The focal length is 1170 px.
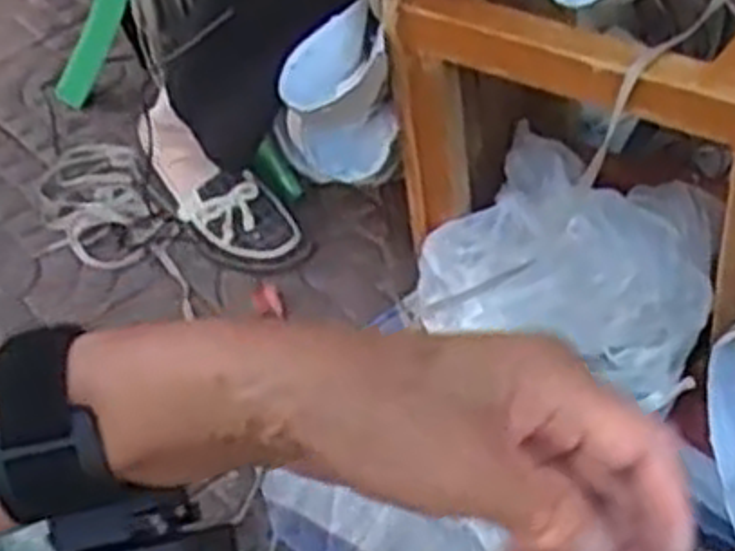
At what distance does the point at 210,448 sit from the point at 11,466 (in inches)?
2.20

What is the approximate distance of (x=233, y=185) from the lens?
3.812ft

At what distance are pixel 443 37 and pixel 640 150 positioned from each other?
342mm

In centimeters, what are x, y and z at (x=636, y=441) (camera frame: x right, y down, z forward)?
(8.0, 4.9, 34.0)

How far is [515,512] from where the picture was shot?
1.075 feet

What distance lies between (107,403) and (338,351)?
0.224 ft

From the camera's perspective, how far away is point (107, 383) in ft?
1.137

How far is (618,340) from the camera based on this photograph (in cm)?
91.2

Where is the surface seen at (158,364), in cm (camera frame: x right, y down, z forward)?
(-5.9, 2.5, 34.4)

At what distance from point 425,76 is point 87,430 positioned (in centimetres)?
62.7

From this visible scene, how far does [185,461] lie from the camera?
358 mm

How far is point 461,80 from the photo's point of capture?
3.089 feet

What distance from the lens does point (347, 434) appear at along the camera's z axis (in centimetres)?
33.0

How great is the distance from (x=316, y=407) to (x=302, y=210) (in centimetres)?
91.3

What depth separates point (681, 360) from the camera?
35.64 inches

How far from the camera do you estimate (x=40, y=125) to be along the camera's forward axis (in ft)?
4.569

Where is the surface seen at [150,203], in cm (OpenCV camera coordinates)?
(-20.9, -7.0, 119.6)
